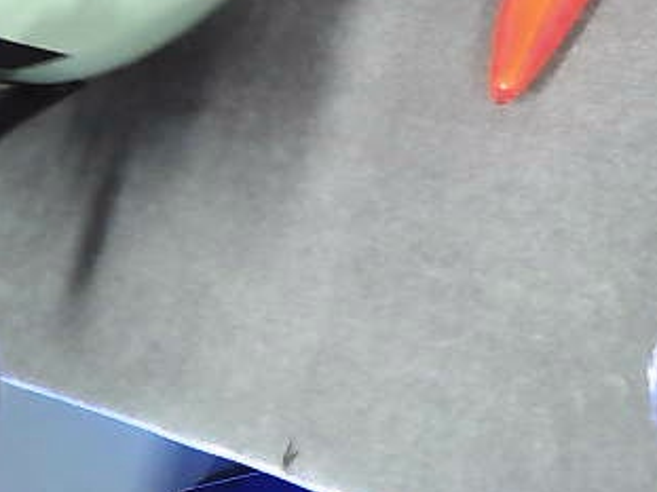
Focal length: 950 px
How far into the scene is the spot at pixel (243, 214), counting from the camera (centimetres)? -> approx. 37 cm
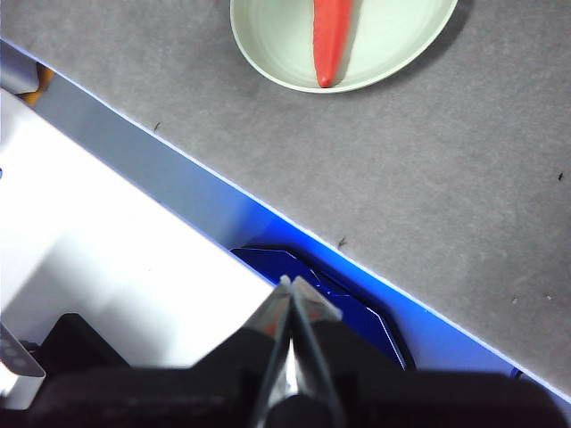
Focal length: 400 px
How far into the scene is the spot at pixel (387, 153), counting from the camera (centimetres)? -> approx. 33 cm
